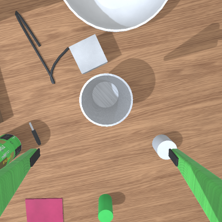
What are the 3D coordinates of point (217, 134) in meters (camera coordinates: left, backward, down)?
(-0.232, -0.418, 0.051)

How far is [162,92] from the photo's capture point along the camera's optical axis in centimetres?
39.5

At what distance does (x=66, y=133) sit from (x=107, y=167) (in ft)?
0.387

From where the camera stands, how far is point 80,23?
0.363 metres

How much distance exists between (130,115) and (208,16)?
24.6 centimetres

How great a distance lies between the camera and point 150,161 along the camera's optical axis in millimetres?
423

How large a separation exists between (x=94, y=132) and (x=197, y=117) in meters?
0.224

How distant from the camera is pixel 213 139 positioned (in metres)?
0.420

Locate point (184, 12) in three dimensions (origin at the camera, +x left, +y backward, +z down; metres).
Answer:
(-0.142, -0.368, -0.191)

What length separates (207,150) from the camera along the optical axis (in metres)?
0.424

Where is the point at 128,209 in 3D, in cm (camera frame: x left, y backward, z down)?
(-4.1, -44.4, 22.8)

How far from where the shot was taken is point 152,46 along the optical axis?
37.7cm

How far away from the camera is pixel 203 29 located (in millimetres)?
375

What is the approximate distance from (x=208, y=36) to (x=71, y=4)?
0.269m

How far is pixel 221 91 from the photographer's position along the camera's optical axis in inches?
15.77

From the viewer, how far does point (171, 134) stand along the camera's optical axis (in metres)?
0.414

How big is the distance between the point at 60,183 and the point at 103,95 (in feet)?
0.723
